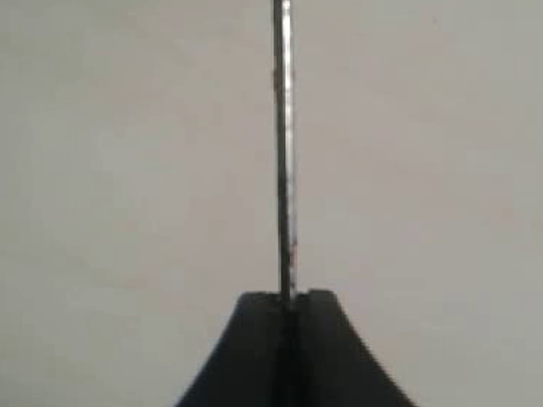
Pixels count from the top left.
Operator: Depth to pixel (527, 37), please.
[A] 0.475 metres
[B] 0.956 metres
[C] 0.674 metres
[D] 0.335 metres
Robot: [D]
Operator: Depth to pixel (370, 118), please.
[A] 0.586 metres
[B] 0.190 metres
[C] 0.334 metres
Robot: [C]
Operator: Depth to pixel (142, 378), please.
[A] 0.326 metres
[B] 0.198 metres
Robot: [A]
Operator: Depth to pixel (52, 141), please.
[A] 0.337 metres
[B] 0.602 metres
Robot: [A]
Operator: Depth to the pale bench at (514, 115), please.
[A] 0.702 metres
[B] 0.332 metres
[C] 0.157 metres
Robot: [B]
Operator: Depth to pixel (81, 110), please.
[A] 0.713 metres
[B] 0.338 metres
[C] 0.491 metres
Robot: [B]
